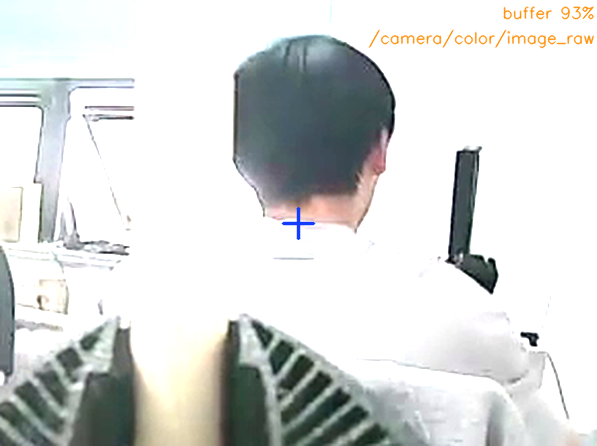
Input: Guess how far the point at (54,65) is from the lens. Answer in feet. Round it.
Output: 8
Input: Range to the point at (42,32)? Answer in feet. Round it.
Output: 8
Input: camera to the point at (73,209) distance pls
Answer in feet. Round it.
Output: 8
